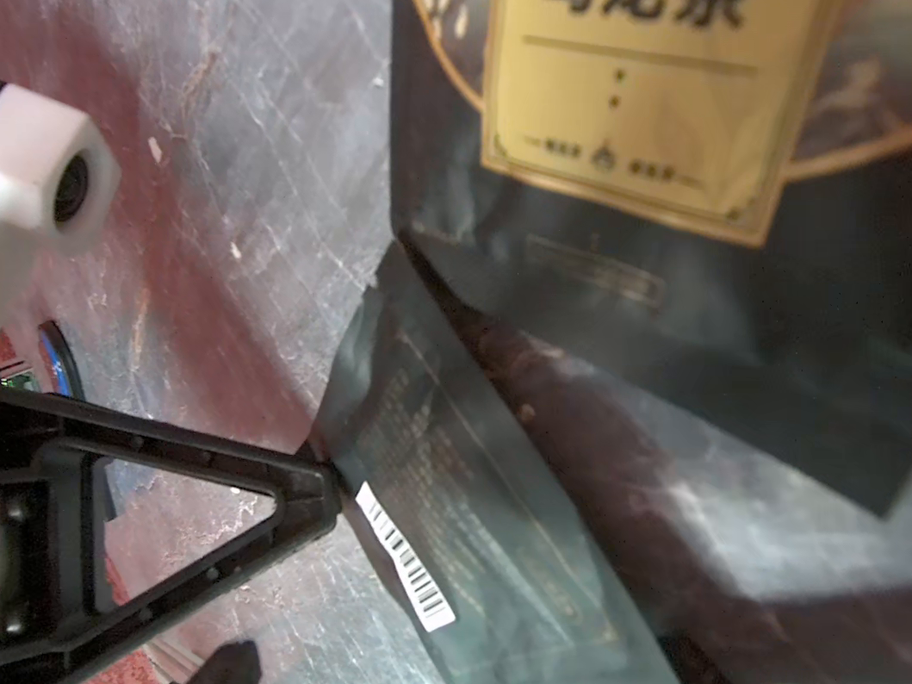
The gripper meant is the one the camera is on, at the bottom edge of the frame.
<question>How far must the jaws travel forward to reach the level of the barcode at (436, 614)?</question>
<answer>0.035 m ahead.</answer>
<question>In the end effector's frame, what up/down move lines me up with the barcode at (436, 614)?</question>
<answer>It's 0.028 m down in the gripper's frame.</answer>
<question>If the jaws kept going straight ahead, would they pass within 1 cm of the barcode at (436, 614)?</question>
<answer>Nope.</answer>
